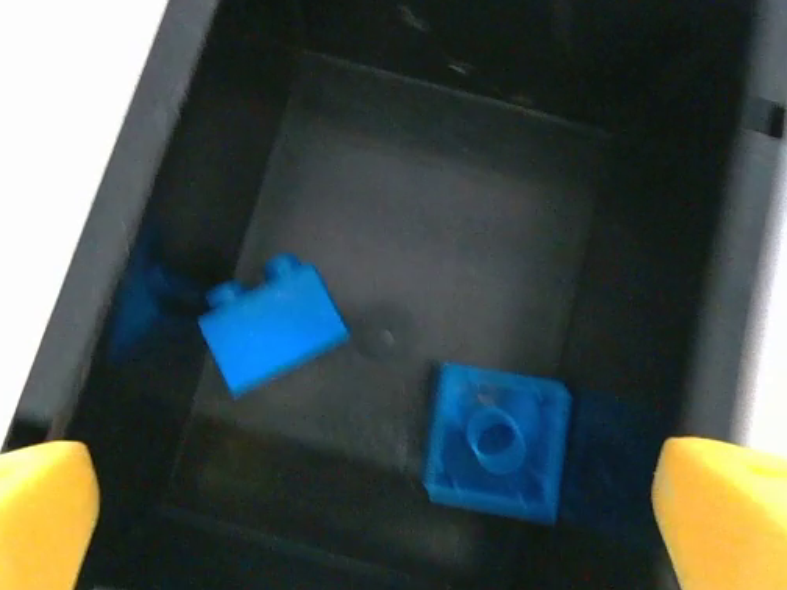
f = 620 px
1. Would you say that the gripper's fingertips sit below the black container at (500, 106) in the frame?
Yes.
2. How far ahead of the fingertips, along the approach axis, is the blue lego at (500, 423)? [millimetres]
Around 50 mm.
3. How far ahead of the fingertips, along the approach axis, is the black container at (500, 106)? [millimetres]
Around 123 mm.
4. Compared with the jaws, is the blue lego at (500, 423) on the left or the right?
Right.
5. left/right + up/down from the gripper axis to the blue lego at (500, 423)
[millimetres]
Right by 32 mm, down by 36 mm.
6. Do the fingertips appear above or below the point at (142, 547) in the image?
Above.
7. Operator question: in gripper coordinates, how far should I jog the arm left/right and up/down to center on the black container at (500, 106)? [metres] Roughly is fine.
Right by 0.04 m, up by 0.03 m.
